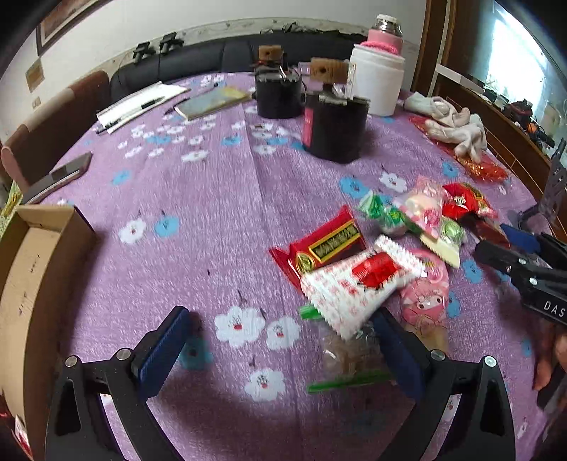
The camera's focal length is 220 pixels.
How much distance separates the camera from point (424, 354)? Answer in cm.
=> 6.4
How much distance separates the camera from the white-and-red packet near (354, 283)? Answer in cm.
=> 9.8
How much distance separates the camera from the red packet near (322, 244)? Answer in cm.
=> 11.7
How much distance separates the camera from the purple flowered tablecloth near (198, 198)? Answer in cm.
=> 15.8
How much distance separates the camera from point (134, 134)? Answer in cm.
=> 24.3
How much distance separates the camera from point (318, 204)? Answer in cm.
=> 15.5
